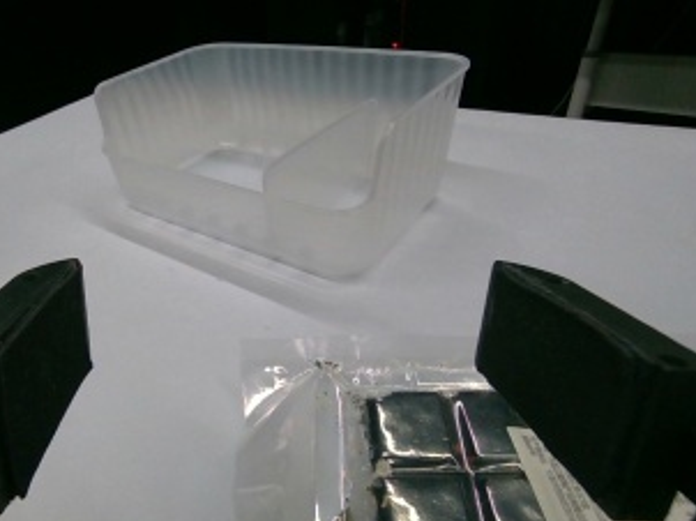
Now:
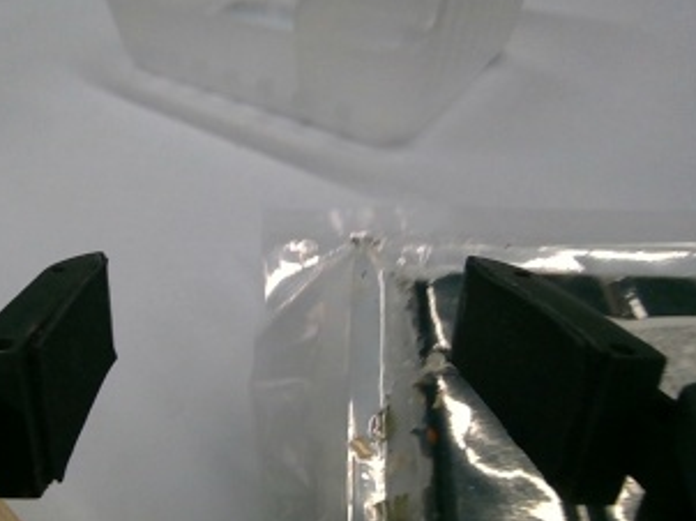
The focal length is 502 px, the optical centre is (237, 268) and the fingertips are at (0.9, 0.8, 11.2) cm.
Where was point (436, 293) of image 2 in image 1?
[383, 409]
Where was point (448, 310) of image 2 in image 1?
[393, 422]
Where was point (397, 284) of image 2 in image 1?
[352, 401]
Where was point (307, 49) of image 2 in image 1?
[275, 204]
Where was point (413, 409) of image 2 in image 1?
[367, 509]
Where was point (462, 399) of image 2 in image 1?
[405, 499]
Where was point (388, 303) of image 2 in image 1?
[345, 417]
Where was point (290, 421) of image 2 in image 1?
out of view
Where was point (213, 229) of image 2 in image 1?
[198, 356]
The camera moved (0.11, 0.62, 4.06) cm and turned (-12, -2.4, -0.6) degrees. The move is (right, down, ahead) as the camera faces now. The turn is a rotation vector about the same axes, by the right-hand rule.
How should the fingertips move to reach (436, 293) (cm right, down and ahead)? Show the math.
Same point in image 1: (383, 409)
Lens distortion: small
With the camera's turn undone = (383, 409) rotated by (12, 2.4, 0.6) degrees = (400, 303)
Disparity in x = 400 - 436 = -36 px
Pixels from centre = 400 - 237 = 163 px
Depth = (focal length × move right - pixels from centre × move ahead) / disparity = (502 × 0.11 - 163 × 4.06) / (-36) = (55.22 - 661.78) / (-36) = -606.56 / (-36) = 16.8 cm
Right of the camera = (x - centre x) × depth / focal length = (436 - 237) × 16.8 / 502 = 6.7 cm
Down from the camera = (y - centre y) × depth / focal length = (293 - 268) × 16.8 / 502 = 0.8 cm
Offset = (right, down, depth) - fingertips = (6.7, 0.8, 16.8) - (0.9, 0.8, 11.2) = (5.8, 0.0, 5.6) cm
Between the fingers? no
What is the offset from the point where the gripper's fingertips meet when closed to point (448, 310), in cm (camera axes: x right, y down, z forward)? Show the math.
Same point in image 1: (393, 422)
Lens distortion: small
With the camera's turn undone = (393, 422) rotated by (12, 2.4, 0.6) degrees = (408, 315)
Disparity in x = 408 - 448 = -40 px
Pixels from centre = 408 - 237 = 171 px
Depth = (focal length × move right - pixels from centre × move ahead) / disparity = (502 × 0.11 - 171 × 4.06) / (-40) = (55.22 - 694.26) / (-40) = -639.04 / (-40) = 16.0 cm
Right of the camera = (x - centre x) × depth / focal length = (448 - 237) × 16.0 / 502 = 6.7 cm
Down from the camera = (y - centre y) × depth / focal length = (310 - 268) × 16.0 / 502 = 1.3 cm
Offset = (right, down, depth) - fingertips = (6.7, 1.3, 16.0) - (0.9, 0.8, 11.2) = (5.8, 0.5, 4.8) cm
Between the fingers? no
